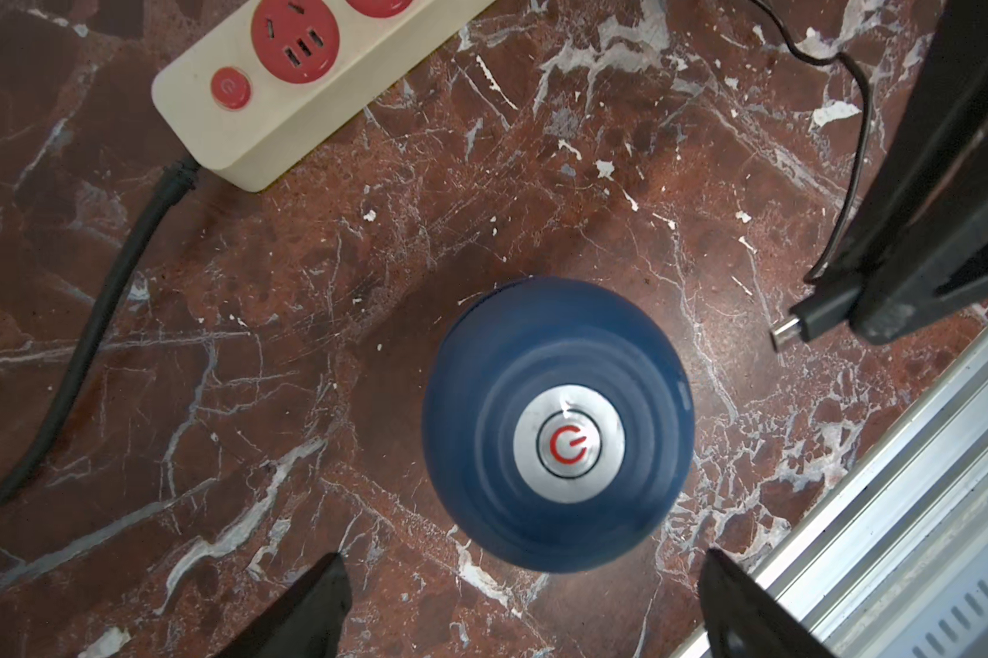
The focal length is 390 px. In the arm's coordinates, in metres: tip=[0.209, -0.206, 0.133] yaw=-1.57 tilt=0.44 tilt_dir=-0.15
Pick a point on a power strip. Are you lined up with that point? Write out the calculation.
Power strip: at (294, 62)
Spot straight below the gripper: (516, 545)
Offset right in the picture ≈ -0.092 m
Offset up in the picture ≈ 0.165 m
Picture right, in the arm's axes = (cos(yaw), sin(yaw)) = (cos(-1.57), sin(-1.57)) = (0.001, -1.000)
Picture up, in the arm's axes = (-sin(yaw), cos(yaw)) = (1.000, 0.001)
Move = offset right × picture right + offset up × picture up = -0.092 × (0.001, -1.000) + 0.165 × (1.000, 0.001) = (0.165, 0.092) m
New position = tip + move = (0.209, -0.206) + (0.165, 0.092) = (0.374, -0.114) m
Distance to move = √(0.165² + 0.092²) = 0.189 m
Lined up (within 0.02 m)? 0.189 ≥ 0.02, so no
